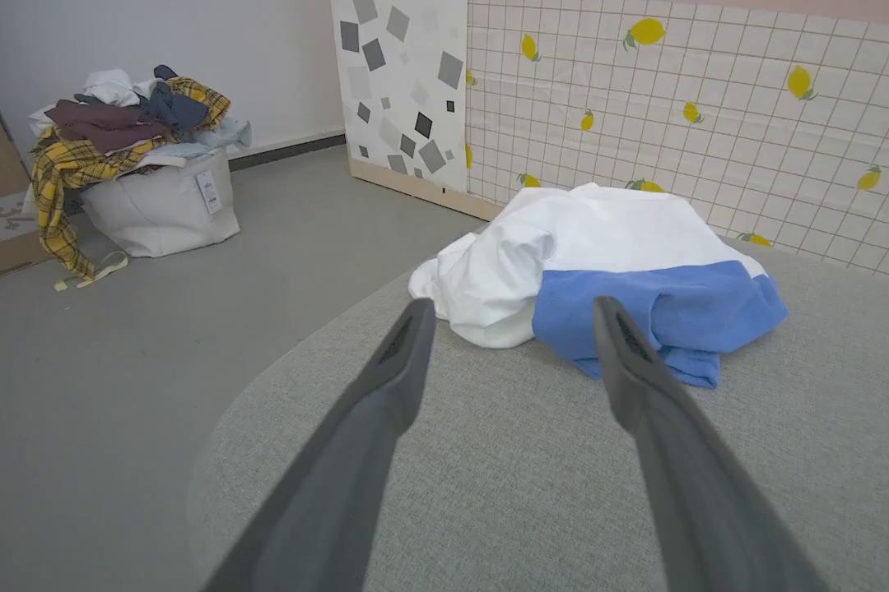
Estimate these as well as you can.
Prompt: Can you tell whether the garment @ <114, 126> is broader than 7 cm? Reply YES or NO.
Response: YES

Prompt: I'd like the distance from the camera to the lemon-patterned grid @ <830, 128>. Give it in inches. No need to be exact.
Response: 30 in from the camera.

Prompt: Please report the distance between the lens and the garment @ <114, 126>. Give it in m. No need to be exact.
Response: Roughly 0.92 m.

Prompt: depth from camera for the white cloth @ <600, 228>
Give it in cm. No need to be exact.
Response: Depth: 31 cm.

